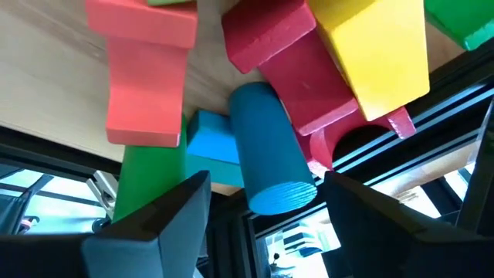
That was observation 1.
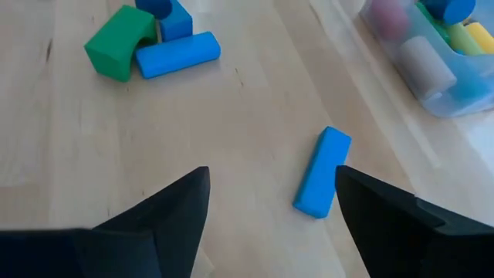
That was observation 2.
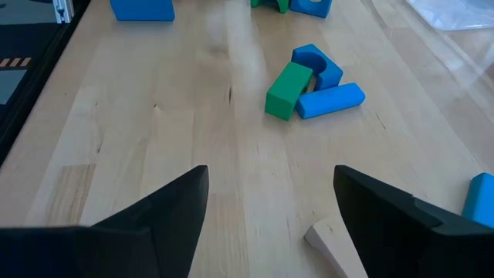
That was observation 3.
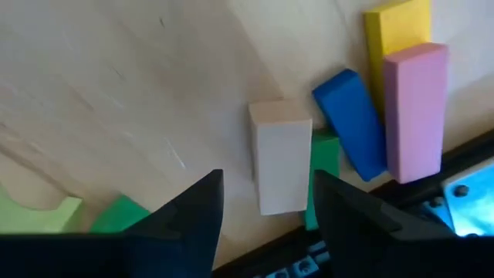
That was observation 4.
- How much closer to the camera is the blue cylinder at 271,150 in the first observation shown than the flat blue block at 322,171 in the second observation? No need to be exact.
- 9 centimeters
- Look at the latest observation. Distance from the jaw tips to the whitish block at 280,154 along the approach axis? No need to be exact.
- 3 centimeters
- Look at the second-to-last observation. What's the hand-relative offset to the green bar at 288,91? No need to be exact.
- right: 3 centimeters, up: 1 centimeter, forward: 17 centimeters
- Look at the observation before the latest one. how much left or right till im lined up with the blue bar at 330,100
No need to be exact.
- right: 8 centimeters
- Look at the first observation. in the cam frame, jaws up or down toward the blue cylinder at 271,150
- up
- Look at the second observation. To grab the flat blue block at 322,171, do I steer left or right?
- right
